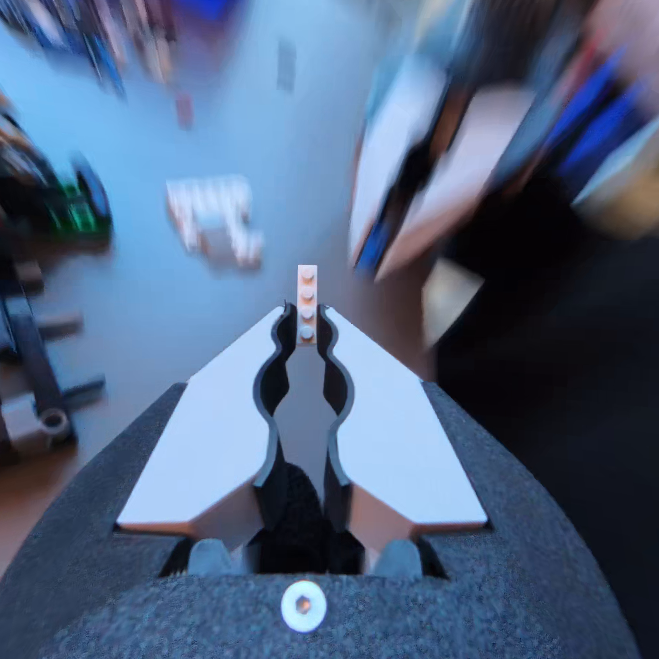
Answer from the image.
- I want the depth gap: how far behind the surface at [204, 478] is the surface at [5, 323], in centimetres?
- 5.7 centimeters.
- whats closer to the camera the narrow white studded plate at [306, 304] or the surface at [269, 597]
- The surface at [269, 597].
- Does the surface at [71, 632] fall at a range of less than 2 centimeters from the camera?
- No.
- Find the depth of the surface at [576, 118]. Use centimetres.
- 50.4 centimeters.
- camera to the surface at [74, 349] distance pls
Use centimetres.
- 15.1 centimeters.
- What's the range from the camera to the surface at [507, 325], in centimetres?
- 28.3 centimeters.
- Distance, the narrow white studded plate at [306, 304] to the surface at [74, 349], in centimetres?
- 10.2 centimeters.
